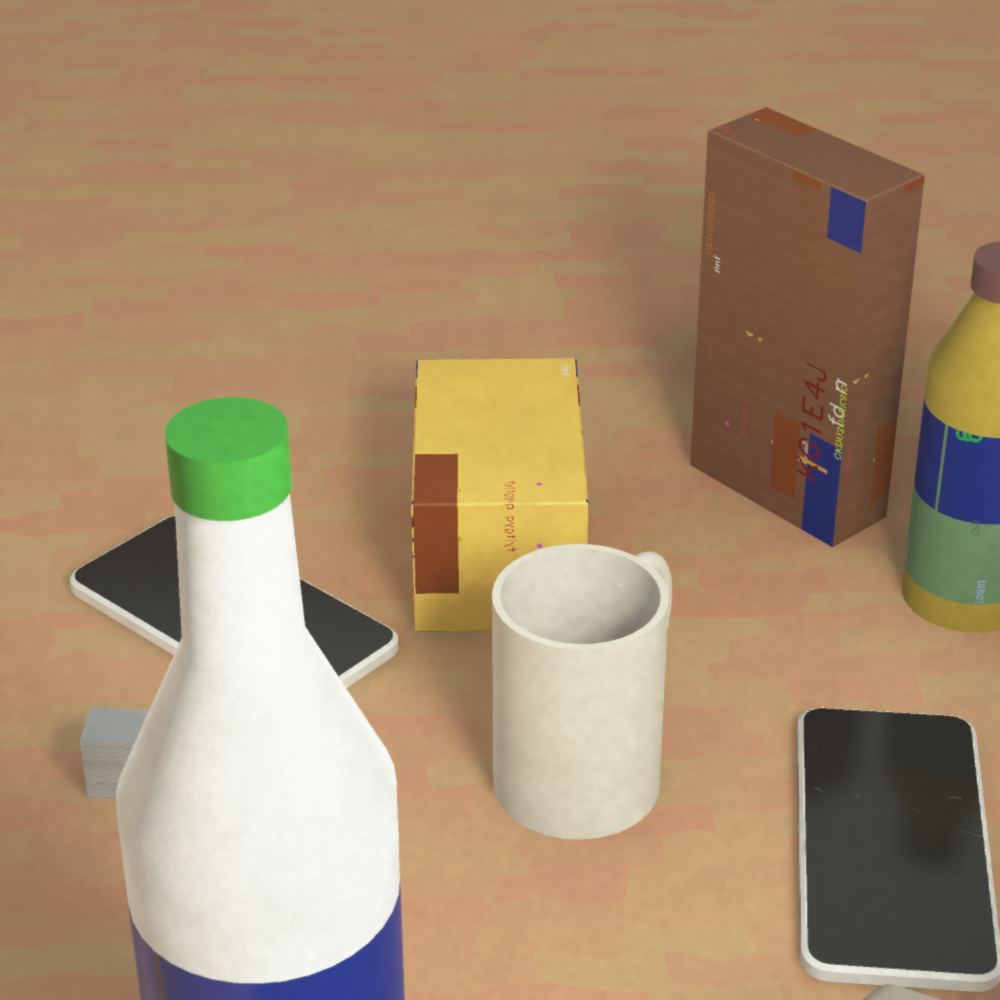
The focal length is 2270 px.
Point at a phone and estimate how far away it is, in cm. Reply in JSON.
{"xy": [894, 852], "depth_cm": 85.3}
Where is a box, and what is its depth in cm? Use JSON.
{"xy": [491, 478], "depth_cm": 95.7}
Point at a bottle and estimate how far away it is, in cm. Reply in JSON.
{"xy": [254, 757], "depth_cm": 58.0}
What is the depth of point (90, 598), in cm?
99.1
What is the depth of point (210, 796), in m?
0.583
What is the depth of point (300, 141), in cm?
138.6
